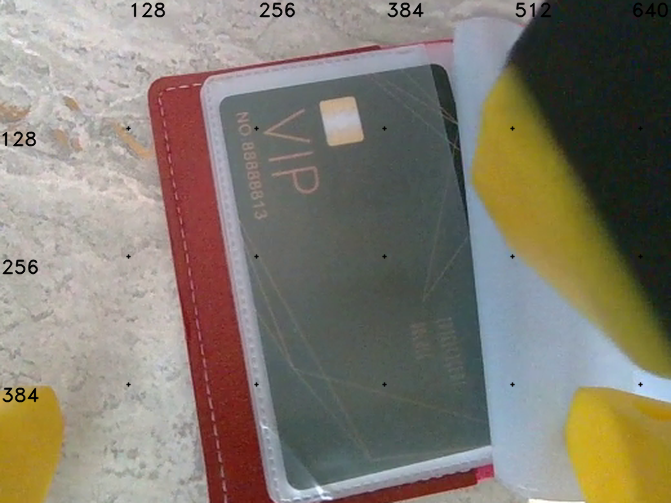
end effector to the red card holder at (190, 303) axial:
31 millimeters
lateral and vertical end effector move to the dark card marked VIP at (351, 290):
9 millimeters to the right, 10 millimeters up
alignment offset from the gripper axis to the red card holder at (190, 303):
29 millimeters to the left, 4 millimeters up
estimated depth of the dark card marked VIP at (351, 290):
113 millimeters
